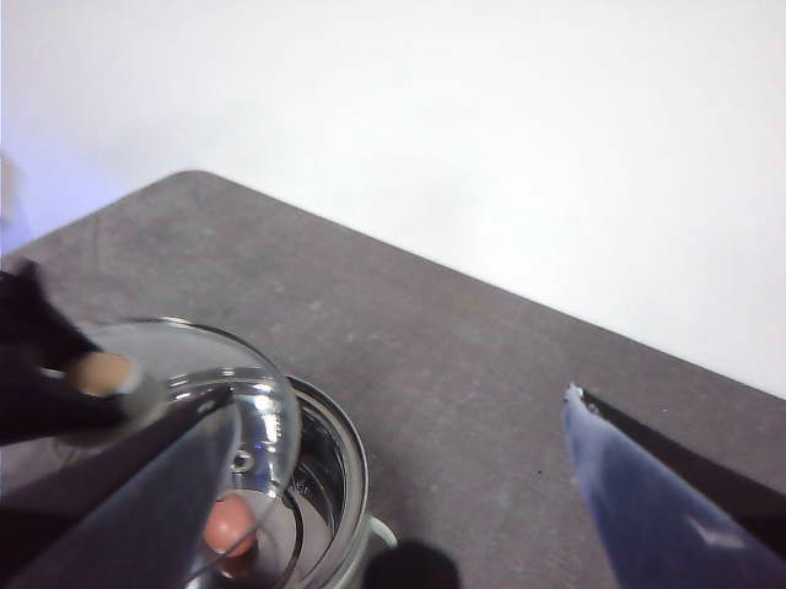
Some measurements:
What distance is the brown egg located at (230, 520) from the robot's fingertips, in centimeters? 38.6 centimeters
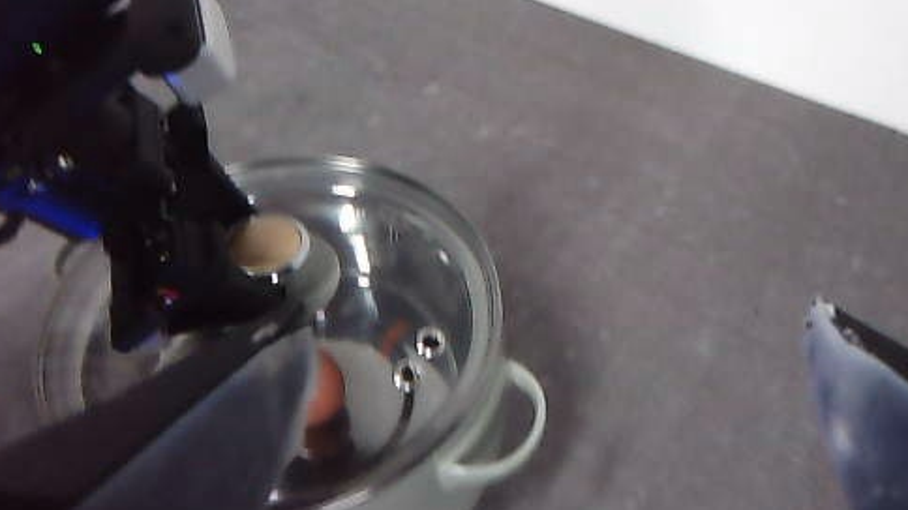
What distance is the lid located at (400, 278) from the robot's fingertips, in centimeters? 43.4 centimeters
